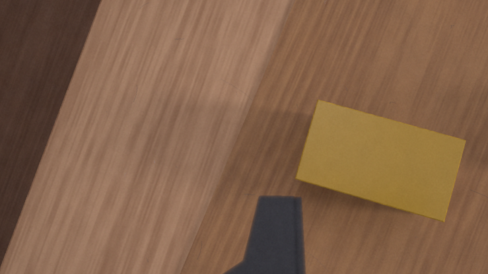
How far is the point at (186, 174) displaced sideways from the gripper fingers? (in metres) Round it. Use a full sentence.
With respect to the gripper tips, the lateral displacement of the point at (186, 174) is 0.10 metres left.
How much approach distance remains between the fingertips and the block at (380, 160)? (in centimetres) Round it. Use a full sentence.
For the fingertips to be even with the block at (380, 160), the arm must advance 11 centimetres.
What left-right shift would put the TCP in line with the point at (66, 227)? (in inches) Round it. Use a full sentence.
The arm's lateral step to align the jaws with the point at (66, 227) is 7 inches left.
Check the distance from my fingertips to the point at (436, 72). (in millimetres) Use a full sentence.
From the fingertips, the distance to the point at (436, 72) comes to 193 millimetres.
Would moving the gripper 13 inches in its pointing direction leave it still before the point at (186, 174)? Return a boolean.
False
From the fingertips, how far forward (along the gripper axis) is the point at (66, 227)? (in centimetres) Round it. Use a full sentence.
The forward offset of the point at (66, 227) from the gripper's fingertips along the tool axis is 13 centimetres.
